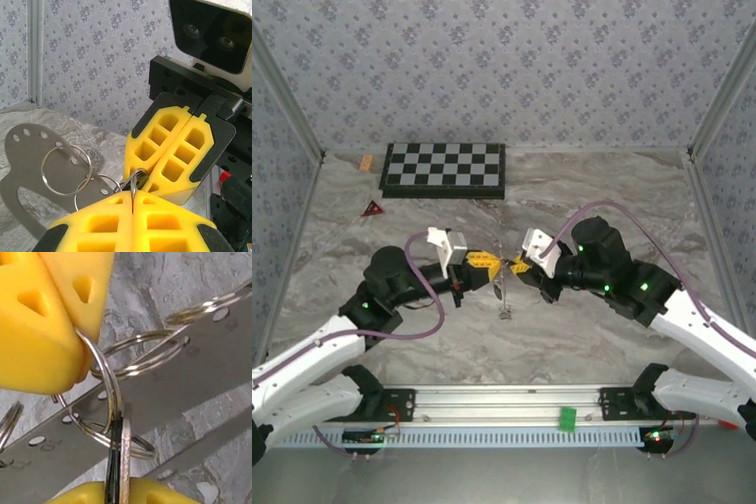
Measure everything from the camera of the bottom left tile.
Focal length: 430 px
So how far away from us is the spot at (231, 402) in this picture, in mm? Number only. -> 441
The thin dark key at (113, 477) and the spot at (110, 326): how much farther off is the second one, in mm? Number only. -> 390
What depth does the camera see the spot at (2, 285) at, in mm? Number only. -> 76
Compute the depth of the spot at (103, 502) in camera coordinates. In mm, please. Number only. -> 83
